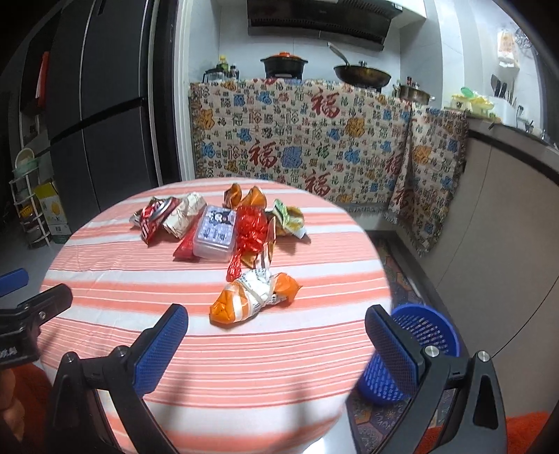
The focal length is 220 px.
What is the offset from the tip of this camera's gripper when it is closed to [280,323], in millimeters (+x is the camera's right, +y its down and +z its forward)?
(5, 59, 110)

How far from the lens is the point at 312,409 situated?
155 millimetres

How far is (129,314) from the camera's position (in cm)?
22.7

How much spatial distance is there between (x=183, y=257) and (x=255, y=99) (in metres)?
0.720

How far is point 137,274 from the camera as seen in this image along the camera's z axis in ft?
0.944

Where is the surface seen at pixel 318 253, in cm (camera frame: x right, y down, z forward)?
(7.1, 1.9, 35.1)

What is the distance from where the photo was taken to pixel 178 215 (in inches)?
13.79

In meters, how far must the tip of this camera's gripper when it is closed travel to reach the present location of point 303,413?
0.127

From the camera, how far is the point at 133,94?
61.7 centimetres

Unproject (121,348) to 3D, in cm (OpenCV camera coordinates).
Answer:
(-6.2, 4.3, 6.3)

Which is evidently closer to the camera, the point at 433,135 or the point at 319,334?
the point at 319,334

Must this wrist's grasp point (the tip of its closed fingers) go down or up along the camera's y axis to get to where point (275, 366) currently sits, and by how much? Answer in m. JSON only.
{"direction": "down", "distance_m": 0.091}

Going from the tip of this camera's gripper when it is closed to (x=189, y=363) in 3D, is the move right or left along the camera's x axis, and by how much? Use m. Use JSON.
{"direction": "left", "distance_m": 0.090}

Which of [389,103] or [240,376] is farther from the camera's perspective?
[389,103]

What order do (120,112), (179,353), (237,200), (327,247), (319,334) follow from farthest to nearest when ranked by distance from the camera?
(120,112), (237,200), (327,247), (319,334), (179,353)

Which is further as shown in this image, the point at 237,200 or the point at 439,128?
the point at 439,128

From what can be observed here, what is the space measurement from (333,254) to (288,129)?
2.148 feet

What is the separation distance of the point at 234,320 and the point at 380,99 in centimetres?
98.0

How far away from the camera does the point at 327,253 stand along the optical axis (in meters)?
0.350

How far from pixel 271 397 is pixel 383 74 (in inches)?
51.67

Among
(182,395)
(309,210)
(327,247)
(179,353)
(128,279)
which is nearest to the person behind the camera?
(182,395)

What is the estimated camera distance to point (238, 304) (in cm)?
22.9

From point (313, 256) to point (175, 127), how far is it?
77.4cm

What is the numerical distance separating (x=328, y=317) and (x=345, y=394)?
100mm

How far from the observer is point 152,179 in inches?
33.72

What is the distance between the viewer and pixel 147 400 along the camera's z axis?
142 millimetres

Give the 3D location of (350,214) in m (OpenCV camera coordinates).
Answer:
(0.390, -0.139, 1.057)
